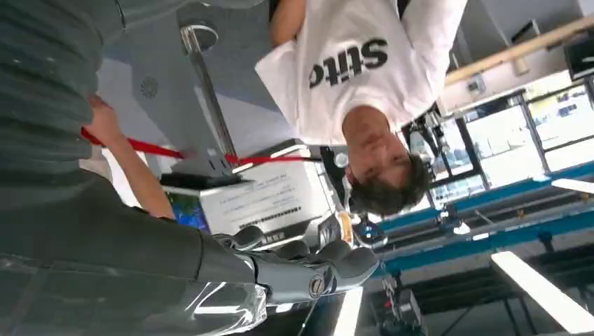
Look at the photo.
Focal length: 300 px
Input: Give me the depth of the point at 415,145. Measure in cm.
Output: approximately 417.2 centimetres
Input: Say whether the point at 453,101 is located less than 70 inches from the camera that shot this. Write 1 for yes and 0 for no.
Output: 0
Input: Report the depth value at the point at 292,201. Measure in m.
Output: approximately 7.634 metres
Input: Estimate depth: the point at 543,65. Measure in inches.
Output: approximately 96.8 inches
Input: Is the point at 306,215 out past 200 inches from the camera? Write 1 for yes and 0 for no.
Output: 1
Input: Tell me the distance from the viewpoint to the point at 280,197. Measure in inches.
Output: approximately 301.6 inches
